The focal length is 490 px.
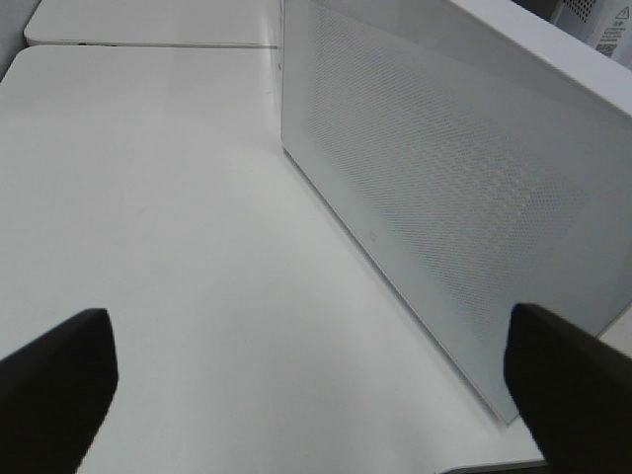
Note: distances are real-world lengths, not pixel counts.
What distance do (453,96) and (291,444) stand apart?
25.9cm

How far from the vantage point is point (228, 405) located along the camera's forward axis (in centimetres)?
36.3

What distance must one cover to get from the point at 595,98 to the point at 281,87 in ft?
1.074

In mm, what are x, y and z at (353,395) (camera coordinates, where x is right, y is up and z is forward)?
(30, -138, 374)

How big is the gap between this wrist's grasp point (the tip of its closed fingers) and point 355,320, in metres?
0.304

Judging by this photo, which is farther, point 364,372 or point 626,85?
point 364,372

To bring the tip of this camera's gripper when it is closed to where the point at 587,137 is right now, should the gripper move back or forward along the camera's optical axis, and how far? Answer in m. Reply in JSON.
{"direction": "forward", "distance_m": 0.100}

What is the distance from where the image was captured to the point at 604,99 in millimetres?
207

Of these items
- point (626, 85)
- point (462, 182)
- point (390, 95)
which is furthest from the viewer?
point (390, 95)

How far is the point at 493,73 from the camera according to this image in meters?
0.254

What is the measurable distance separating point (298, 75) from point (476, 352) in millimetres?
280

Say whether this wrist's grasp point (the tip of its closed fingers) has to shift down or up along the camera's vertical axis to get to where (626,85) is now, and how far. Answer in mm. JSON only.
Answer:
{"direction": "up", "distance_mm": 88}

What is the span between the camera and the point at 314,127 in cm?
45.8

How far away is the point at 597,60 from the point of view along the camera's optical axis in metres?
0.227

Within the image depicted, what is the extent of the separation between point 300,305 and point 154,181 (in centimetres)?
21.2

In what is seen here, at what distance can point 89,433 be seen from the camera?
10.8cm

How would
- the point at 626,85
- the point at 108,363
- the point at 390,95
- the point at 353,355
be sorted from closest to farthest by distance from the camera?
the point at 108,363 → the point at 626,85 → the point at 390,95 → the point at 353,355

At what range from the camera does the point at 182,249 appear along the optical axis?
455 mm

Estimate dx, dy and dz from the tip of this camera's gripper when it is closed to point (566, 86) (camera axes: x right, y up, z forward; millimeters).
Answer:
(113, 90, 100)

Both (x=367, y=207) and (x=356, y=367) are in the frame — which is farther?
(x=367, y=207)

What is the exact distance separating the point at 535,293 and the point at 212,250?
0.282 metres

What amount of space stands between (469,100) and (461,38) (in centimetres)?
3.4

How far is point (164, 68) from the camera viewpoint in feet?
2.127

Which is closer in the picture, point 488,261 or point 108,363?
point 108,363

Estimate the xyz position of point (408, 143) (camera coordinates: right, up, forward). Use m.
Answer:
(0.065, 0.050, 0.338)

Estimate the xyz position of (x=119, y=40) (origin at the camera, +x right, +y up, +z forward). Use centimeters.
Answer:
(-27.0, 24.3, 68.4)

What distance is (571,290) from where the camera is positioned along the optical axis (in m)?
0.258
